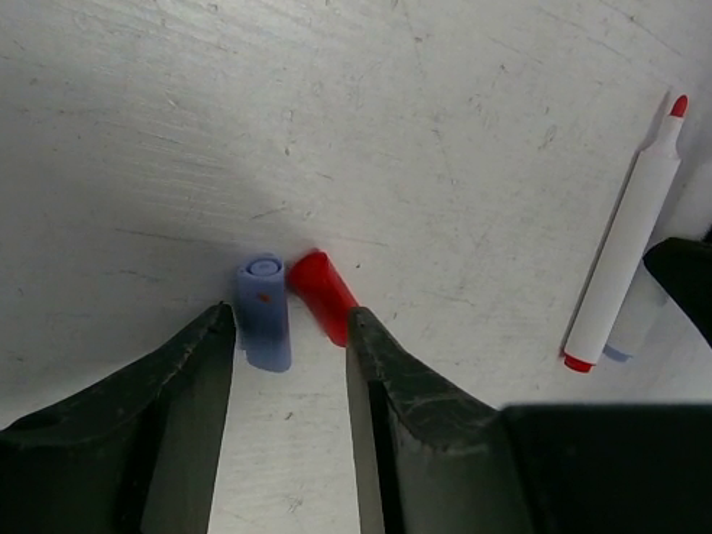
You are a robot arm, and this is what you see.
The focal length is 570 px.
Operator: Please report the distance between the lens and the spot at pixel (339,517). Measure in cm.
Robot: 22.1 cm
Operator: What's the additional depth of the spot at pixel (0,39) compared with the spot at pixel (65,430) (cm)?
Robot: 2.9 cm
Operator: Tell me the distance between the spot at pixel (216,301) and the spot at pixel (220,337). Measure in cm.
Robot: 1.6 cm
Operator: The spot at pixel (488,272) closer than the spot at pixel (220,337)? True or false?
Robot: false
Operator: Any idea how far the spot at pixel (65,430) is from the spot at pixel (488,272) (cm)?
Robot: 15.3 cm
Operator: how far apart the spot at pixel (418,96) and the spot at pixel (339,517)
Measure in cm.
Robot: 16.1 cm
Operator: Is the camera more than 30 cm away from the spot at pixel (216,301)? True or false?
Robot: false
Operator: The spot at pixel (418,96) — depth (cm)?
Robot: 14.8 cm
